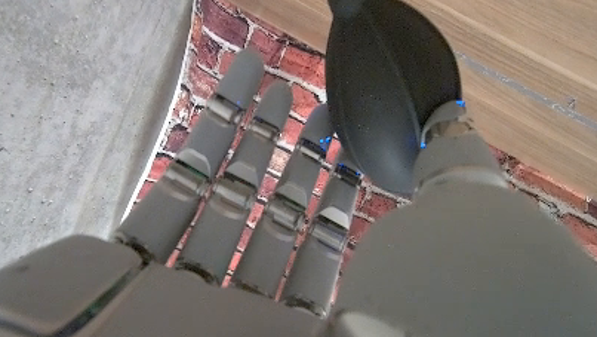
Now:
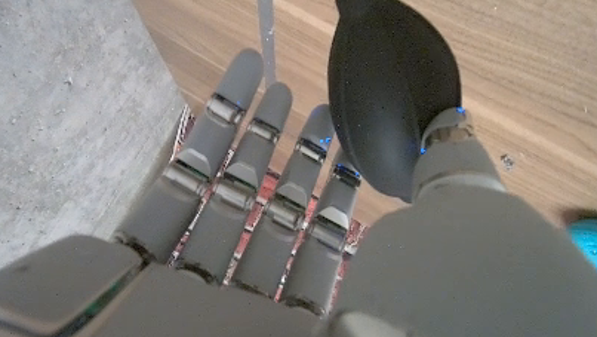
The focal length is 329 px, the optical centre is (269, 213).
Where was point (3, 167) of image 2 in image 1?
[30, 36]
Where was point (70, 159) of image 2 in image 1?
[91, 30]
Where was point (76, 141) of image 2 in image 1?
[93, 9]
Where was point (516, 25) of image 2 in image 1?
out of view
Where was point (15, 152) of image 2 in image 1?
[38, 19]
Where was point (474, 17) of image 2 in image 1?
out of view
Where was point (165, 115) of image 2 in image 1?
out of view
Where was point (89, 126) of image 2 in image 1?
out of view
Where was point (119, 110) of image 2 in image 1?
out of view
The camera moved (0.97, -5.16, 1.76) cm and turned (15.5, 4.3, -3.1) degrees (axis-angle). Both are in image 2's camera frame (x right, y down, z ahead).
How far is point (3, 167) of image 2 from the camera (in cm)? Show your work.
Same point in image 1: (30, 36)
Lens distortion: small, but non-square pixels can throw off triangulation
Depth by eye ~ 40.0 cm
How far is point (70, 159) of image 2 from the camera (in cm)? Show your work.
Same point in image 1: (91, 30)
Lens distortion: small, but non-square pixels can throw off triangulation
Depth by eye ~ 49.0 cm
